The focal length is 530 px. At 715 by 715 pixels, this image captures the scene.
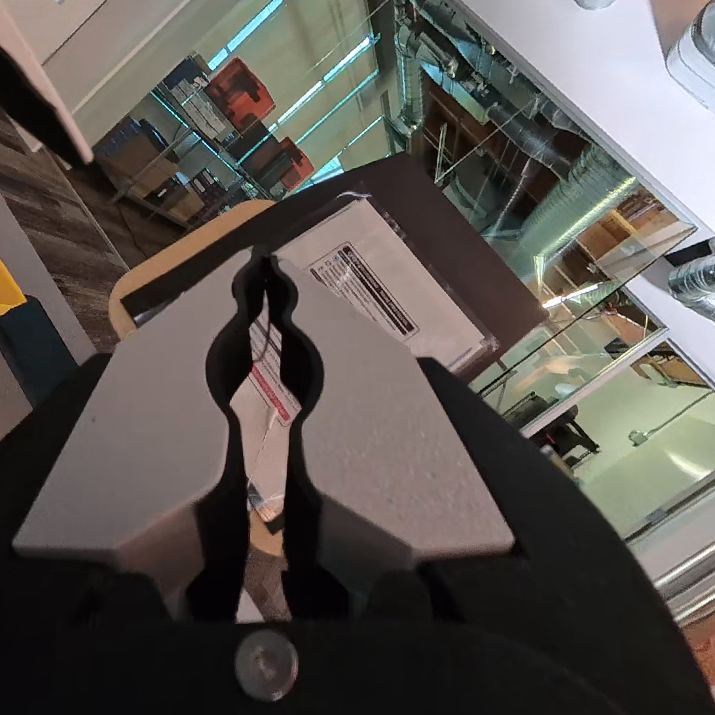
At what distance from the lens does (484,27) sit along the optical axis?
108.48 inches

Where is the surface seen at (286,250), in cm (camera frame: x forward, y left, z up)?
(57.3, 8.4, 12.5)

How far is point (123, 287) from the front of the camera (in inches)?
21.04

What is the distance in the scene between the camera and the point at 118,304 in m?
0.527

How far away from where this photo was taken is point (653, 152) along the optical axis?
8.750ft

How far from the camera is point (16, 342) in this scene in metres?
0.562

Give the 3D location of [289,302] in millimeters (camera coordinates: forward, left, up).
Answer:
(111, 16, 13)

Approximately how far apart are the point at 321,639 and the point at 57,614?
0.029 metres

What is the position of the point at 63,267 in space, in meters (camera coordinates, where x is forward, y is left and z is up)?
(2.350, 1.454, 0.456)

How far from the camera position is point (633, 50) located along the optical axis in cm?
266.4

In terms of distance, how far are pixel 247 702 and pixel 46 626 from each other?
0.024 metres

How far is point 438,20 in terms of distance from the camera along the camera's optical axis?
363.3 cm

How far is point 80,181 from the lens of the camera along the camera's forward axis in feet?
10.916

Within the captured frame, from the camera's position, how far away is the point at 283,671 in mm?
55
